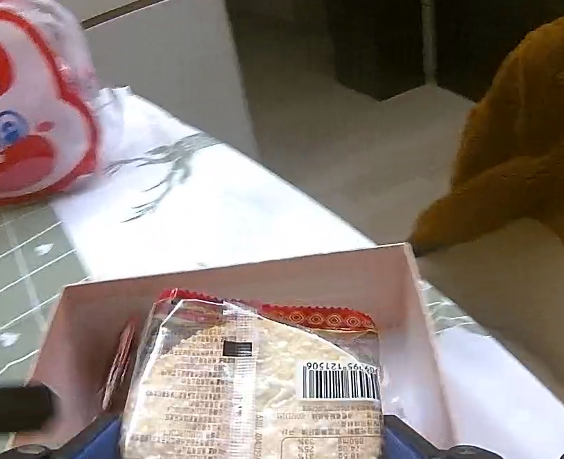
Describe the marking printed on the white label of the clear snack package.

It has a black-and-white barcode with digits that appear upside down.

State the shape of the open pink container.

Rectangular box

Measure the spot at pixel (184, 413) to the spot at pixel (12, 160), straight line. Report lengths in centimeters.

41.4 cm

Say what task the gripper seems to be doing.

Moving a packaged snack at a box

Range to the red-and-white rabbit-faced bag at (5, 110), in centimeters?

42.2 cm

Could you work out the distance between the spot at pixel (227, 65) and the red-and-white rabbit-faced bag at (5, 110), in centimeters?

106.9 cm

